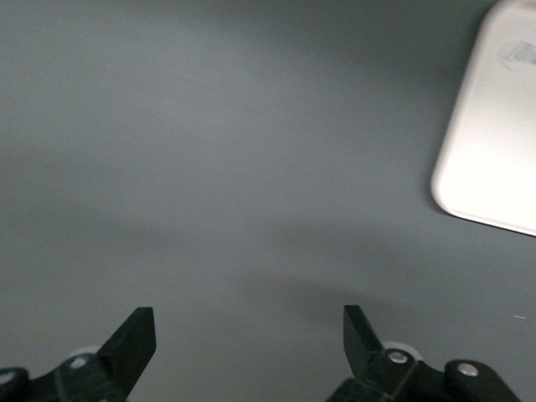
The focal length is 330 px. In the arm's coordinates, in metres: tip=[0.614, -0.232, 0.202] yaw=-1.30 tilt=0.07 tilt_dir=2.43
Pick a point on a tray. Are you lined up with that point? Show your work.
Tray: pixel (494, 126)
Going straight down, the gripper lands at: (272, 235)
Error right in the picture ≈ 0.235 m
Error up in the picture ≈ 0.115 m
Picture right, in the arm's axes = (cos(yaw), sin(yaw)) = (cos(-1.30), sin(-1.30)) = (0.267, -0.964)
Picture up, in the arm's axes = (-sin(yaw), cos(yaw)) = (0.964, 0.267)
Move = error right × picture right + error up × picture up = 0.235 × (0.267, -0.964) + 0.115 × (0.964, 0.267) = (0.174, -0.196) m
Target = tip + move = (0.614, -0.232) + (0.174, -0.196) = (0.788, -0.428) m
Length of the move = √(0.174² + (-0.196)²) = 0.262 m
Lined up (within 0.02 m)? 0.262 ≥ 0.02, so no
